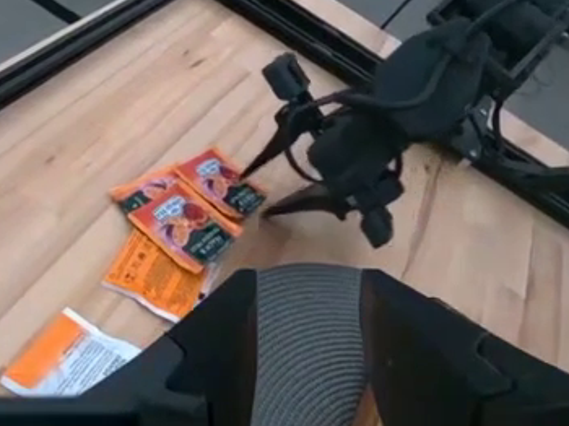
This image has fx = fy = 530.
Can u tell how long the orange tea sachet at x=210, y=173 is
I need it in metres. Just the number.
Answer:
0.074
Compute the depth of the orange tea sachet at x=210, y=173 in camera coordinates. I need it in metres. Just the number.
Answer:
0.495
